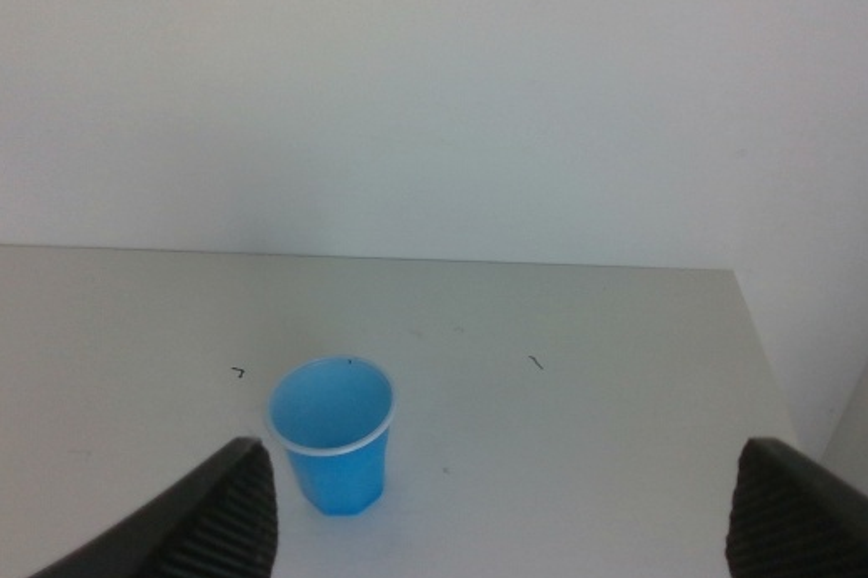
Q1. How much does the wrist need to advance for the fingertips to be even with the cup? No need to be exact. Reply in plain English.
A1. The cup is 30 cm ahead.

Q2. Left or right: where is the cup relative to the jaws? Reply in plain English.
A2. My answer: left.

